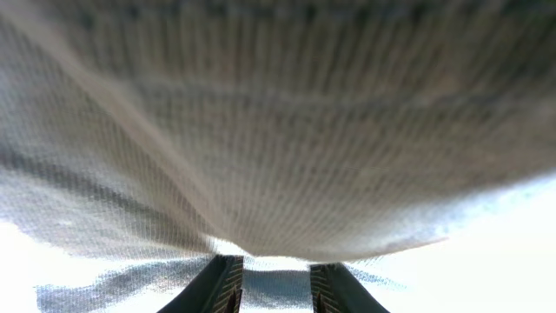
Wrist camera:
Range to pixel (331, 85) in m?

0.053 m

Now determine: pixel (371, 286) or pixel (258, 172), which is farther from the camera?

Pixel (371, 286)

What is the depth value of pixel (246, 196) in m?

0.074 m

What's the camera depth reading for pixel (283, 204) in m?

0.076 m

